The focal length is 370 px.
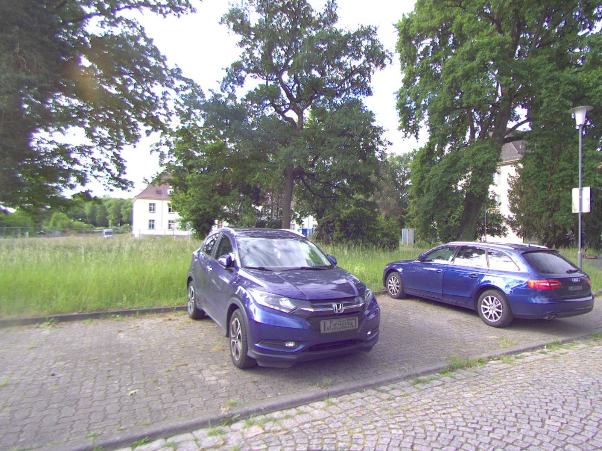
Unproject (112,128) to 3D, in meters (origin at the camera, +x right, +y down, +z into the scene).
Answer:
(-11.40, -5.66, 23.43)

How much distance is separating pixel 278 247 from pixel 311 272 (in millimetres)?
1209

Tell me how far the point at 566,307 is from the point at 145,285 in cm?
773

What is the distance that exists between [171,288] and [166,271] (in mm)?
633

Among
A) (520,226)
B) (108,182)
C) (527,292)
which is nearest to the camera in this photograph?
(527,292)

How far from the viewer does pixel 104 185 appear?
93.1 feet

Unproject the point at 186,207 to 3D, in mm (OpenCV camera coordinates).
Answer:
(-14631, -2240, 48762)

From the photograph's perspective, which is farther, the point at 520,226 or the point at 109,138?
the point at 520,226

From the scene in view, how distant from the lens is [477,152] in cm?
2029

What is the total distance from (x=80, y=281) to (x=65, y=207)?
2015 cm

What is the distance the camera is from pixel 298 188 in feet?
104

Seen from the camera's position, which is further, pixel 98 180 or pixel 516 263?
pixel 98 180

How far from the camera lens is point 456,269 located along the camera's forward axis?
23.2 ft

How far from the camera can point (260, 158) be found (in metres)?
24.9

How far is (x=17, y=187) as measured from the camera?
72.0 feet

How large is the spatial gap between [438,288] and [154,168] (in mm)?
47891

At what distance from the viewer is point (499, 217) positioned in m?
42.7

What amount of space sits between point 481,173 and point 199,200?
39.0m

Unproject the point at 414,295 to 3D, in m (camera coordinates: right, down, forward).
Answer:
(2.74, 1.63, 8.72)

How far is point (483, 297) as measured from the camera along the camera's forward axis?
21.3 feet

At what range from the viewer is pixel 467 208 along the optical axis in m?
24.7

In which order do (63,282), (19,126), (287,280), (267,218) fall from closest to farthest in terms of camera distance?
(287,280), (63,282), (19,126), (267,218)

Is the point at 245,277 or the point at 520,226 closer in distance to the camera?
the point at 245,277
